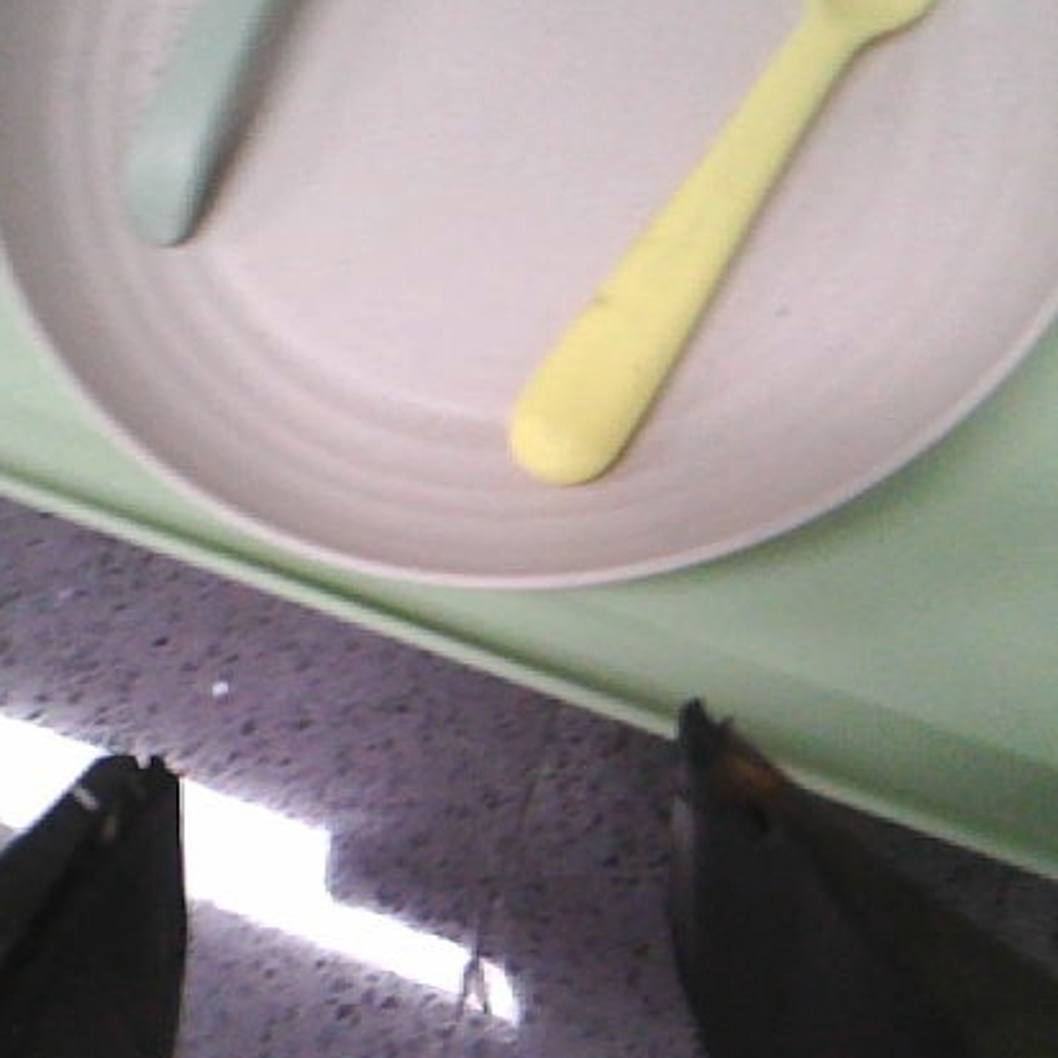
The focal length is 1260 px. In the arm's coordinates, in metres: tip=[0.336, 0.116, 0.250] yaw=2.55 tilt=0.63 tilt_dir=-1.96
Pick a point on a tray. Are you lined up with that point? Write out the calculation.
Tray: pixel (979, 651)
Spot straight below the gripper: (526, 826)
Gap right in the image ≈ 0.084 m
Gap up in the image ≈ 0.030 m
Image right, in the arm's axes = (cos(yaw), sin(yaw)) = (cos(2.55), sin(2.55)) = (-0.830, 0.558)
Image up, in the arm's axes = (-sin(yaw), cos(yaw)) = (-0.558, -0.830)
Move = gap right × image right + gap up × image up = 0.084 × (-0.830, 0.558) + 0.030 × (-0.558, -0.830) = (-0.086, 0.022) m
Target = tip + move = (0.336, 0.116) + (-0.086, 0.022) = (0.250, 0.138) m
Length of the move = √((-0.086)² + 0.022²) = 0.089 m
Lined up (within 0.02 m)? 0.089 ≥ 0.02, so no
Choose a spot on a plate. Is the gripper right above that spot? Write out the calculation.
Plate: pixel (495, 88)
Spot straight below the gripper: (526, 826)
Gap right in the image ≈ 0.001 m
Gap up in the image ≈ 0.153 m
Image right, in the arm's axes = (cos(yaw), sin(yaw)) = (cos(2.55), sin(2.55)) = (-0.830, 0.558)
Image up, in the arm's axes = (-sin(yaw), cos(yaw)) = (-0.558, -0.830)
Move = gap right × image right + gap up × image up = 0.001 × (-0.830, 0.558) + 0.153 × (-0.558, -0.830) = (-0.086, -0.126) m
Target = tip + move = (0.336, 0.116) + (-0.086, -0.126) = (0.250, -0.010) m
Length of the move = √((-0.086)² + (-0.126)²) = 0.153 m
Lined up (within 0.02 m)? 0.153 ≥ 0.02, so no
